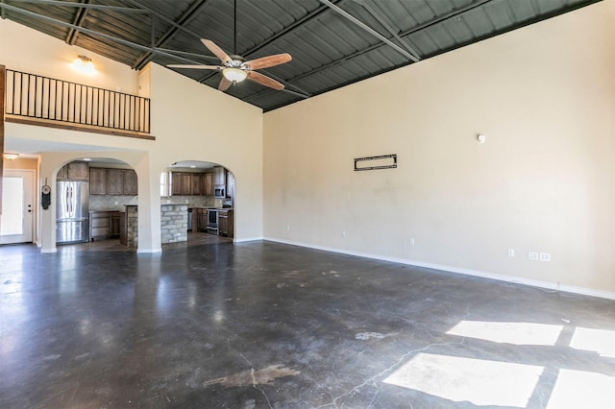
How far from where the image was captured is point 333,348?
2.74m

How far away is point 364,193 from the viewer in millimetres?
6852

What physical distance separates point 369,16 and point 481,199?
11.9 feet

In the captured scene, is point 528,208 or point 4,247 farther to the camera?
point 4,247

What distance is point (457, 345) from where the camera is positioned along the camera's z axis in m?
2.80

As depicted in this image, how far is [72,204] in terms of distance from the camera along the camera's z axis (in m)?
8.49

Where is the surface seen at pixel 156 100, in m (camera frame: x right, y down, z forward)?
(-3.72, -2.57, 7.27)

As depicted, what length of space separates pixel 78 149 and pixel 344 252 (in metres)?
6.59

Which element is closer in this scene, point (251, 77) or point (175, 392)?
point (175, 392)

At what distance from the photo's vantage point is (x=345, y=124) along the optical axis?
7219 millimetres

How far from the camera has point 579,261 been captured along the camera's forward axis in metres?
4.27

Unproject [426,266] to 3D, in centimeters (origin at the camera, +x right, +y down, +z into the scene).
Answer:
(234, 122, 582)

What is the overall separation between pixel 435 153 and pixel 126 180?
372 inches

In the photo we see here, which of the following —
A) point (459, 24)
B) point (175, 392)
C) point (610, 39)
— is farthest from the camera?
point (459, 24)

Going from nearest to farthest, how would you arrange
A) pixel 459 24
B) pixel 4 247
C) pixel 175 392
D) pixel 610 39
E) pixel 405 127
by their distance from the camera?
pixel 175 392
pixel 610 39
pixel 459 24
pixel 405 127
pixel 4 247

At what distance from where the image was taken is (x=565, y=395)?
2092mm

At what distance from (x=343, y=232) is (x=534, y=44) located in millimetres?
4960

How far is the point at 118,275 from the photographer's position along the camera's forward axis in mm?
5266

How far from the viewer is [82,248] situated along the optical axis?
7867 mm

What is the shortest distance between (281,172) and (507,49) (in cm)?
603

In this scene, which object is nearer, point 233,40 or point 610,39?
point 610,39

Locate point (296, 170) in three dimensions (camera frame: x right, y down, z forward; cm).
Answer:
(-32, -98, 852)

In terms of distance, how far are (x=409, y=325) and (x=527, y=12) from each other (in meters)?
4.91
